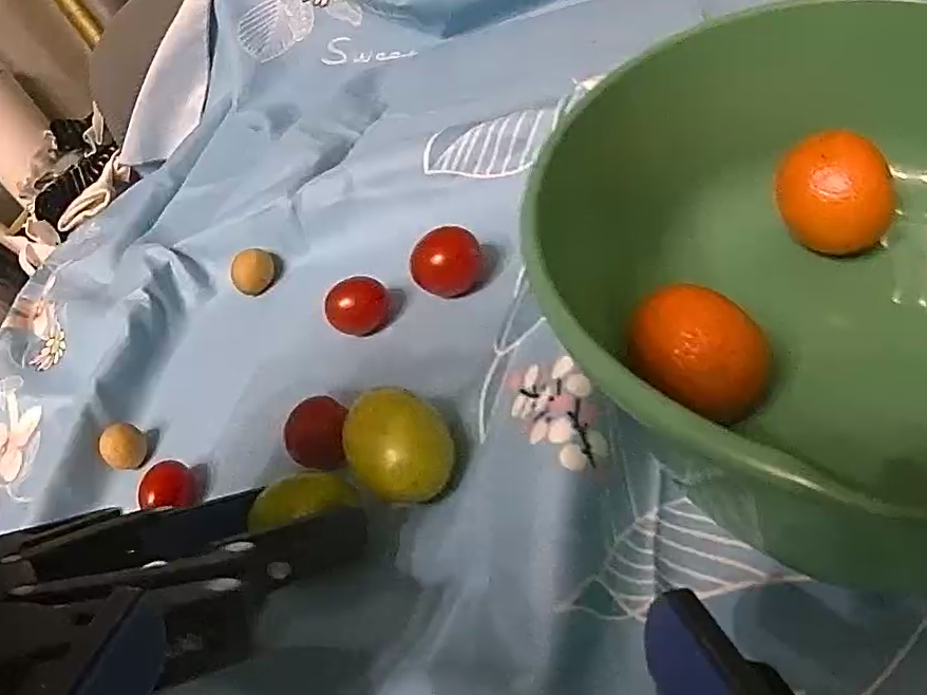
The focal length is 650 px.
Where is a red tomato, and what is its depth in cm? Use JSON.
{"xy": [447, 261], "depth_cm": 26.6}
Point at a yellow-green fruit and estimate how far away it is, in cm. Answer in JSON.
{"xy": [399, 447], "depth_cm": 20.4}
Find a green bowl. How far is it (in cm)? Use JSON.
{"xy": [915, 371], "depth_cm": 15.4}
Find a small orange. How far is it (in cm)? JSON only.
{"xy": [833, 189], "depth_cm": 17.1}
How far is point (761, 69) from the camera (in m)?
0.185
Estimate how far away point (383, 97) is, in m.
0.457
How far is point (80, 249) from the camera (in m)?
0.606
